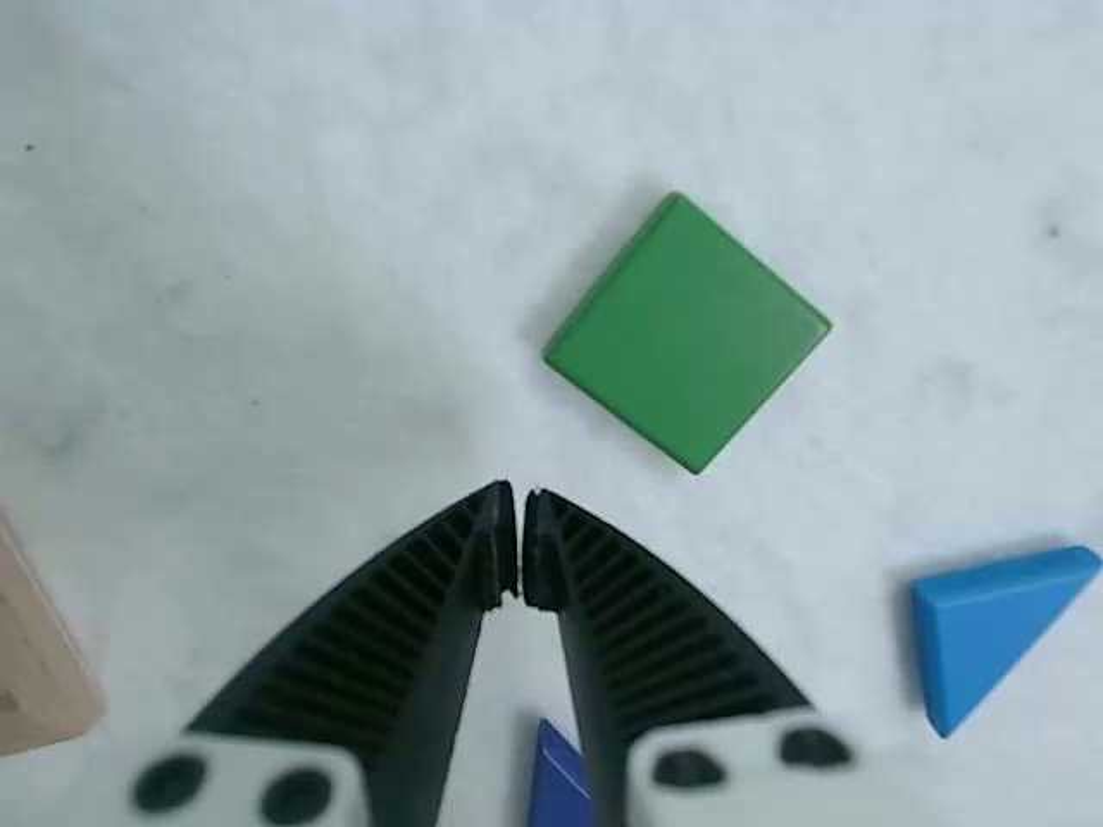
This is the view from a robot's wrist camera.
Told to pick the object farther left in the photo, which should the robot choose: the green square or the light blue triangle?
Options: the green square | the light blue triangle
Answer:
the green square
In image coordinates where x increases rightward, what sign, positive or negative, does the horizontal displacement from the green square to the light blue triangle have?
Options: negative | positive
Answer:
positive
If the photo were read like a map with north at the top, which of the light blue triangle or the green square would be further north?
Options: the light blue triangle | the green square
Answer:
the green square
